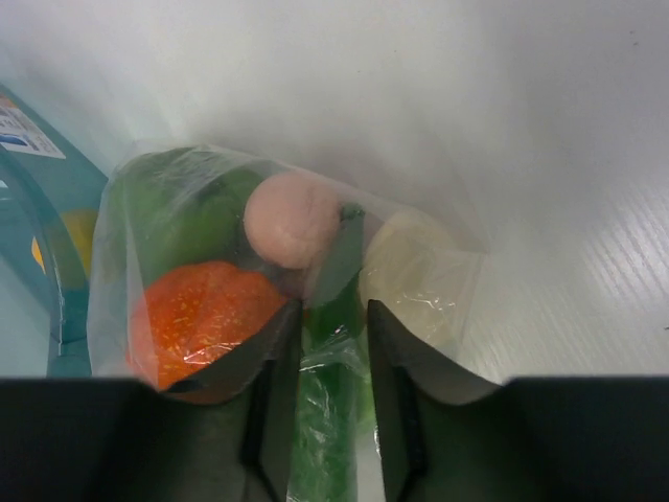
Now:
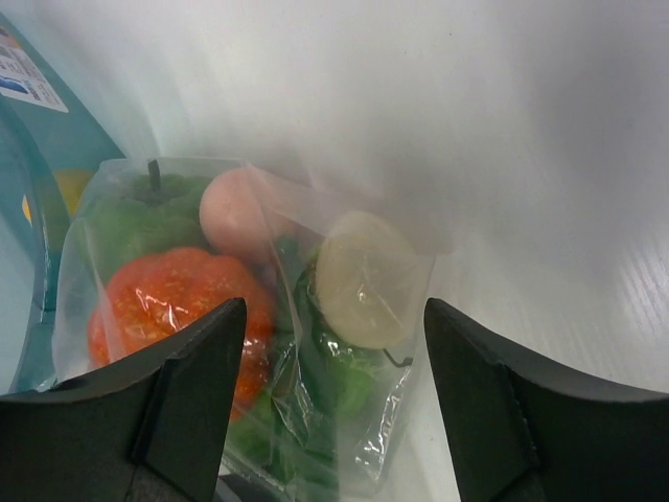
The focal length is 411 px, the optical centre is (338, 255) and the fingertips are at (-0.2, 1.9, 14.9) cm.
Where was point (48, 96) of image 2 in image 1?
[46, 146]
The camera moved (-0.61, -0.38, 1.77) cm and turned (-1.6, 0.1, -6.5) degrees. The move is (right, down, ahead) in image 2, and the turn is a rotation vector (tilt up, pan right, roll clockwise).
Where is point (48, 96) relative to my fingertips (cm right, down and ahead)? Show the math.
Same point in image 1: (46, 146)
Lens distortion: small
With the camera's turn undone = (46, 146) rotated by (1.6, -0.1, 6.5) degrees = (57, 101)
Parallax in x = 57 - 48 = 9 px, too small to triangulate
Depth by eye: about 27.2 cm
Right of the camera: about -19.5 cm
Down from the camera: about -10.7 cm
From the fingertips = (right, down, depth) - fingertips = (-19.5, -10.7, 27.2) - (-0.2, 1.9, 14.9) = (-19.3, -12.6, 12.3) cm
Would closing now pinch that exact spot? no
